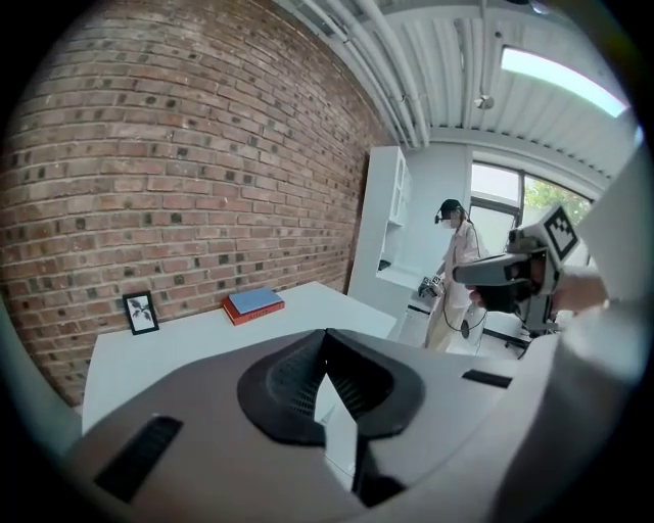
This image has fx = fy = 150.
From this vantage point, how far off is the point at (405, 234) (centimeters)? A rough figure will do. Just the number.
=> 220
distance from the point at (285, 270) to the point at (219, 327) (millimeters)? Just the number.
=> 479
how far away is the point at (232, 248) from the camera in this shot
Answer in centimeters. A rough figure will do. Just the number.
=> 62
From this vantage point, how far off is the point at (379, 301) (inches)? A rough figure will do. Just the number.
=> 52
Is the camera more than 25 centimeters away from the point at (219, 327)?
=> Yes
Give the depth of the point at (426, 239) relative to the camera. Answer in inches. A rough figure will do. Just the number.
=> 81
